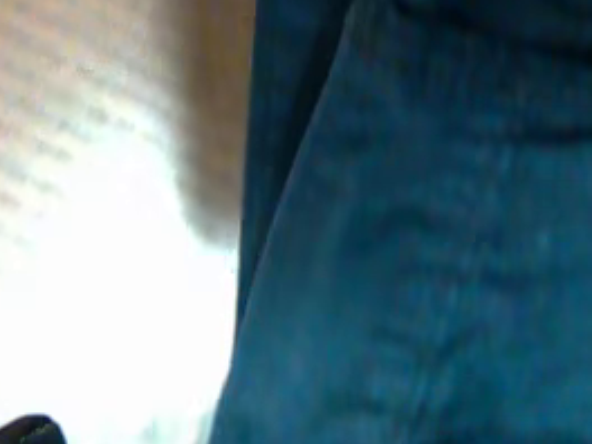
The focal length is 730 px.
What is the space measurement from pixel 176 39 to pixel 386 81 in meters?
0.045

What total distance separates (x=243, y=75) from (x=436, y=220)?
0.053 metres

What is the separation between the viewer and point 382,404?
0.175 m

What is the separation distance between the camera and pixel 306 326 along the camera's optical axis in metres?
0.170

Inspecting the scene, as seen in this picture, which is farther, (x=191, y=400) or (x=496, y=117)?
(x=191, y=400)

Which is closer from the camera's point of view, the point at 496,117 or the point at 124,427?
the point at 496,117

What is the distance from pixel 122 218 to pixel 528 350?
0.099 metres

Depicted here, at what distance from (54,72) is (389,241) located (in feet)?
0.258

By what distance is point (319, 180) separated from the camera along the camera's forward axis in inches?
6.36

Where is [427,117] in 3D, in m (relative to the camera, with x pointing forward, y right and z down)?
(0.157, 0.029, -0.023)

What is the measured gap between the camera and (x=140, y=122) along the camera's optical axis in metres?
0.159

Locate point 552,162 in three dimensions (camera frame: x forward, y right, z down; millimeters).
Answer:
(159, 58, -13)

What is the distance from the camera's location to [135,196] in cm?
16.4

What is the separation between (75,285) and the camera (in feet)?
0.558

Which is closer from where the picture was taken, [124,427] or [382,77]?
[382,77]

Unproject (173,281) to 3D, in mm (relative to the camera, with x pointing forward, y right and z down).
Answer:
(169, -26, 13)

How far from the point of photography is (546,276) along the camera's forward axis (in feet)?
0.545

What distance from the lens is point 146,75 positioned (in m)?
0.157

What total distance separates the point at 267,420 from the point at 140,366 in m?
0.032

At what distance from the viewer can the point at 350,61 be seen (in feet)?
0.507
